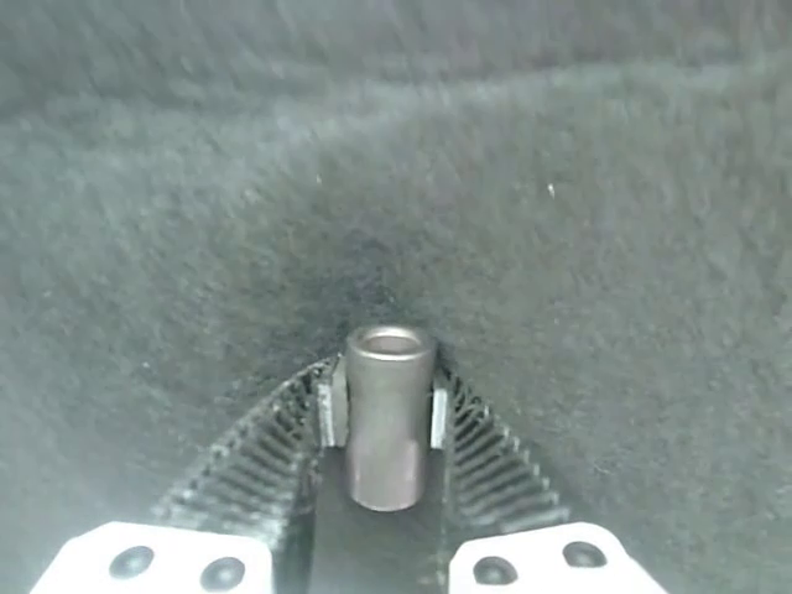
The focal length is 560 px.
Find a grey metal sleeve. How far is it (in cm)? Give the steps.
Position in the image: (389, 358)
Edges: (391, 326), (391, 510)
Apparent size = 510 − 326 = 184 px
Real size ≈ 4.2 cm
Depth = focal length × real size / apparent size = 560 × 4.2 / 184 = 12.8 cm
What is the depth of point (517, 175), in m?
0.122
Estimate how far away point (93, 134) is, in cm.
15.1
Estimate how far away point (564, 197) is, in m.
0.121
